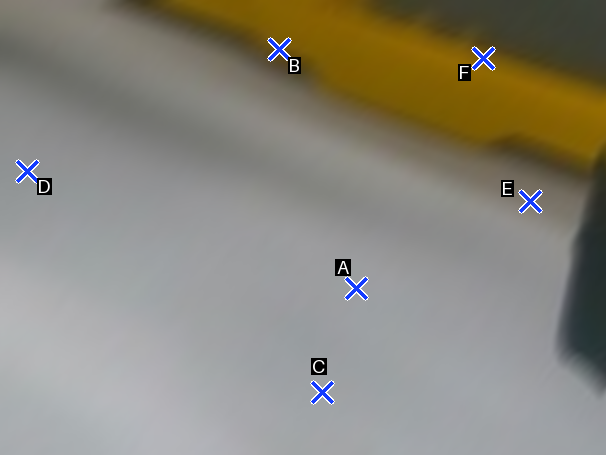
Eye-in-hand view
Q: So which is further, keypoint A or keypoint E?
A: keypoint E
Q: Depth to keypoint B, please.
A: around 32 cm
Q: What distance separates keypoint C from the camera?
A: around 22 cm
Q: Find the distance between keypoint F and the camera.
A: around 30 cm
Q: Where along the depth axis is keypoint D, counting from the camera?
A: around 26 cm
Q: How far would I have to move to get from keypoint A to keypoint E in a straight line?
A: around 7 cm
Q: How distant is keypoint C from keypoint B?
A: around 13 cm
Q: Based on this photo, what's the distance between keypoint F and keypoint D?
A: around 14 cm
